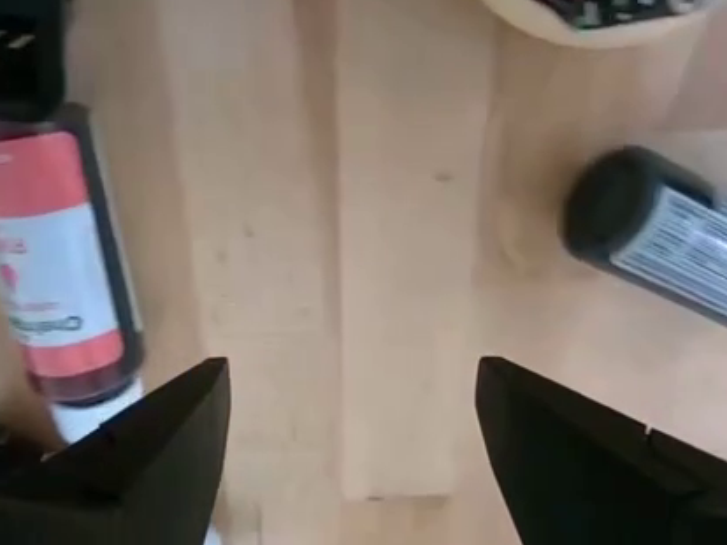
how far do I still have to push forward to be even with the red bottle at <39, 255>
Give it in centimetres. About 3.8 centimetres
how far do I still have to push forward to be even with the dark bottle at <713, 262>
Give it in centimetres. About 4.6 centimetres
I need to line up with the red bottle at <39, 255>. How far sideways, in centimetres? Left 7.7 centimetres
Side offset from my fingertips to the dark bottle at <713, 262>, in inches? Right 3.9 inches
